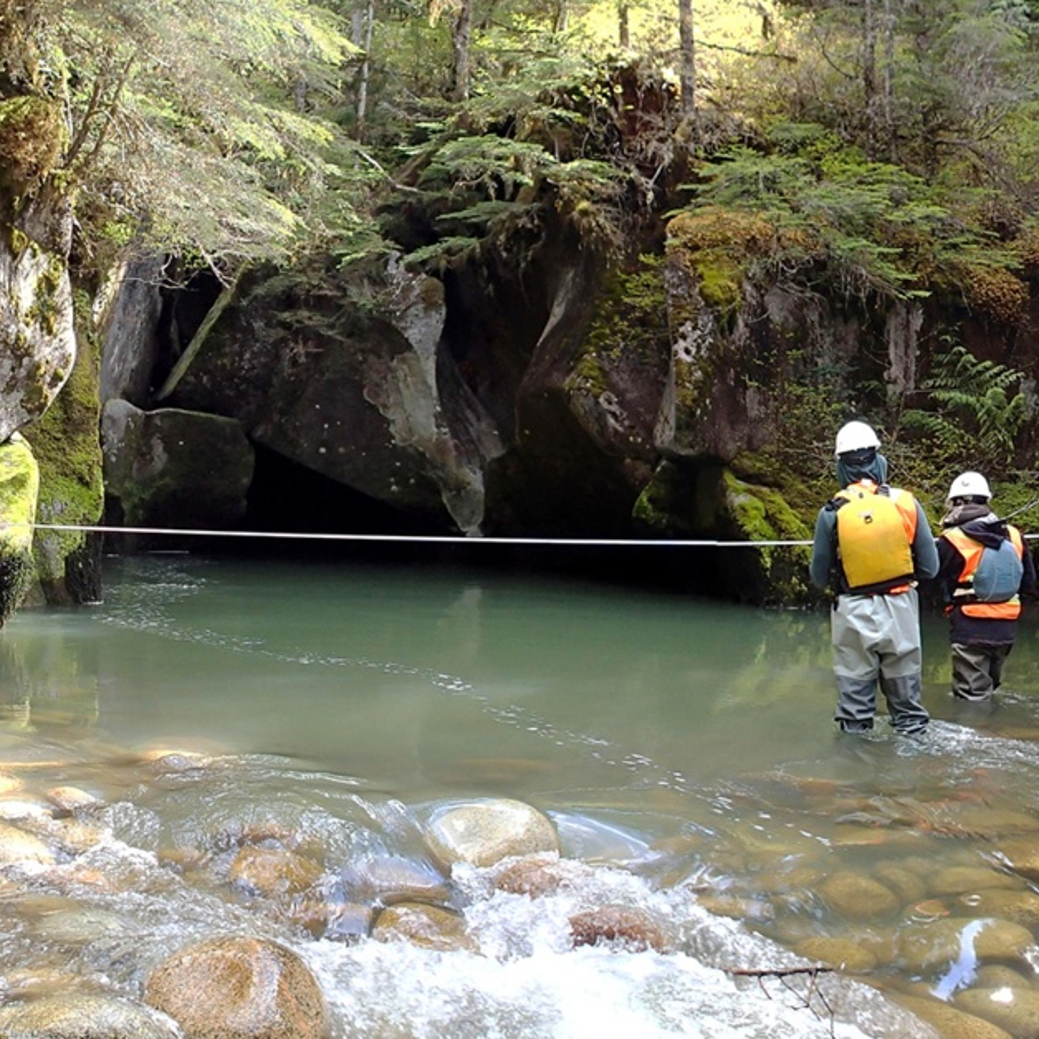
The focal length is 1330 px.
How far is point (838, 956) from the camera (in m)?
4.180
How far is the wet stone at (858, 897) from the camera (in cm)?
454.7
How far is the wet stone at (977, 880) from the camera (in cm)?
465.2
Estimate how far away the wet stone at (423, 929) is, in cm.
424.6
